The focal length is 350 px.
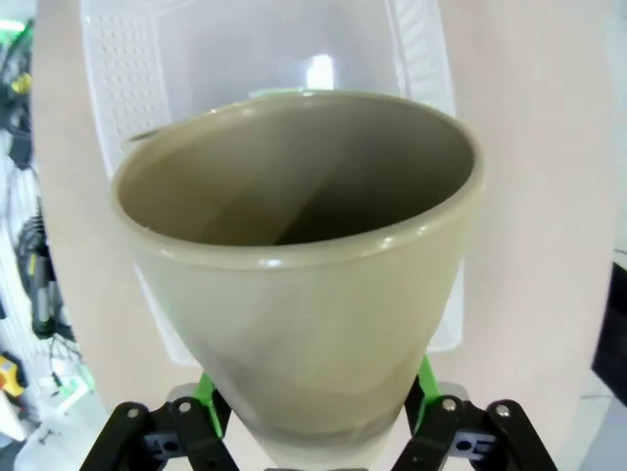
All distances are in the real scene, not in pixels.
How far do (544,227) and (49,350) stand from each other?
826 mm

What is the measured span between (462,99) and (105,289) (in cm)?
37.9

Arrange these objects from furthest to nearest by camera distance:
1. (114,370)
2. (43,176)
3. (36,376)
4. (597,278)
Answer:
(36,376), (114,370), (43,176), (597,278)

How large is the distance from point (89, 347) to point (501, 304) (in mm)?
446

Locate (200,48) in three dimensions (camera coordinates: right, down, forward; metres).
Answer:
(-0.095, -0.166, 0.250)

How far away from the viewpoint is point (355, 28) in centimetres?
23.4

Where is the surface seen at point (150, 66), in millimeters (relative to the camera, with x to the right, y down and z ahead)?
(-135, -149, 241)

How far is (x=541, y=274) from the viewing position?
26.9 cm

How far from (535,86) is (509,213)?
0.11 meters

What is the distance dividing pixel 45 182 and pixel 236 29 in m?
0.26

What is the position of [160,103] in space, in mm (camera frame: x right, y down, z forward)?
(-128, -120, 257)

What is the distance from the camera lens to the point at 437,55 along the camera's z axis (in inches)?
6.40

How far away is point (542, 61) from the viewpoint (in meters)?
0.22

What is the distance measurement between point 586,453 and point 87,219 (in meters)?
2.48

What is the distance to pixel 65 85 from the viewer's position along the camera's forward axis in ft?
0.88

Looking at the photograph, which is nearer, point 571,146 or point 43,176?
point 571,146

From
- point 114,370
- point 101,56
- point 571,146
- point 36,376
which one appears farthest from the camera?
point 36,376

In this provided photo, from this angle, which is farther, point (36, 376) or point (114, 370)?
point (36, 376)

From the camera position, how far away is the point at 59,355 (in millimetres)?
551

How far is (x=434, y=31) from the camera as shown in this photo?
0.16 m

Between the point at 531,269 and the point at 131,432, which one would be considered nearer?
the point at 131,432

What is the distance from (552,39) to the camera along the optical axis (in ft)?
0.69

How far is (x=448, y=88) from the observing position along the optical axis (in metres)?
0.17
